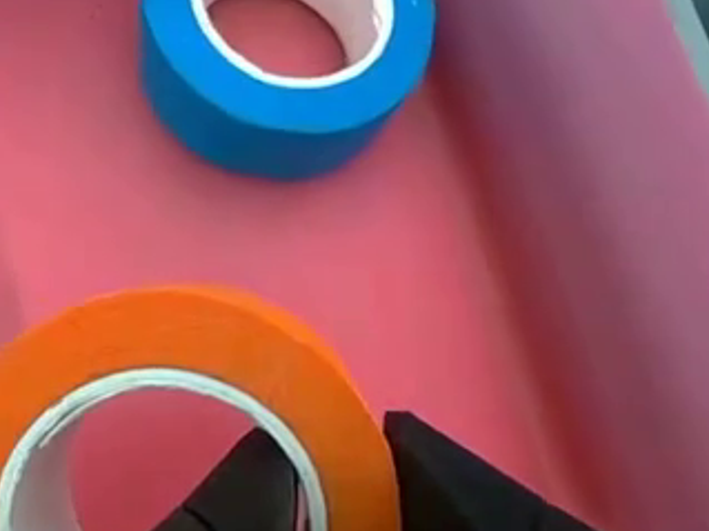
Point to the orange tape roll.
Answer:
(134, 449)

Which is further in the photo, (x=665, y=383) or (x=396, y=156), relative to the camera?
(x=396, y=156)

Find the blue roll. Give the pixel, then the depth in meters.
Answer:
(285,16), 0.182 meters

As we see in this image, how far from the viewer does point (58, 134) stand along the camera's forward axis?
0.514 ft

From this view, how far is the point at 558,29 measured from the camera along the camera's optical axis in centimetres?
14.5

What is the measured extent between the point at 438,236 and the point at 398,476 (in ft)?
0.314

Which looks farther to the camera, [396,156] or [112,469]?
[396,156]

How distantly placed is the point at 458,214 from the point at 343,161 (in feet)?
0.109

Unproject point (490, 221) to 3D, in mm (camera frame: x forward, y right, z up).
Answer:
(176, 31, 10)

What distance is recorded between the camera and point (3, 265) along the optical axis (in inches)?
5.71

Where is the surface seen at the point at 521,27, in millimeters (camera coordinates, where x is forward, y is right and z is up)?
(153, 33, 48)

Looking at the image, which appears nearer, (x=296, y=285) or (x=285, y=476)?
(x=285, y=476)

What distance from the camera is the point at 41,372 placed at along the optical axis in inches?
3.29

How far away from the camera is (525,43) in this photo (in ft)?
0.504

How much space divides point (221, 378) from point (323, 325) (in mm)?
78

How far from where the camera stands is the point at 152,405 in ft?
0.481

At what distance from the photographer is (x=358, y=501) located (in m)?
0.086

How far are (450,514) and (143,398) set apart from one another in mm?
90

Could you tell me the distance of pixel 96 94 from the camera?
162mm
